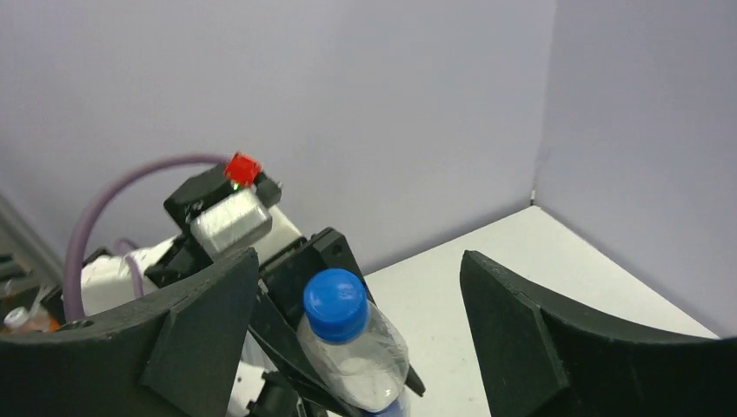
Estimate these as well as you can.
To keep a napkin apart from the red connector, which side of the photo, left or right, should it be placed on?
right

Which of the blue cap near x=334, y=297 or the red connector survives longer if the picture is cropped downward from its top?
the blue cap

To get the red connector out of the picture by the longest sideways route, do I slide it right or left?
right

